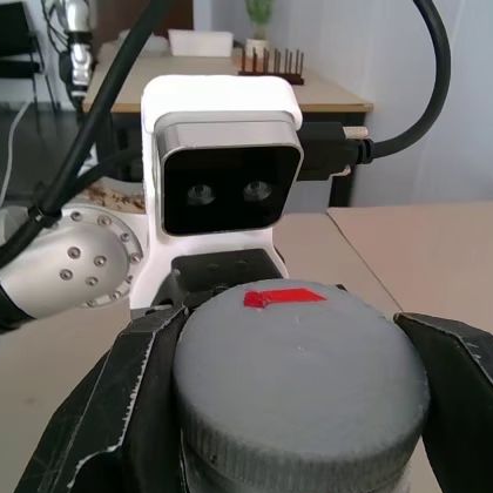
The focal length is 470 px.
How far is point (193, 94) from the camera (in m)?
0.136
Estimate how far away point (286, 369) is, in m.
0.081
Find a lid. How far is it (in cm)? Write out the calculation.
Pixel: (301, 371)
Endpoints: (177, 388), (427, 388)
Size in the image = 427 - 177 = 250 px
Physical size: about 4.3 cm
Depth = focal length * physical size / size in the image = 470 * 4.3 / 250 = 8.1 cm
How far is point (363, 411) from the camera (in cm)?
7.5
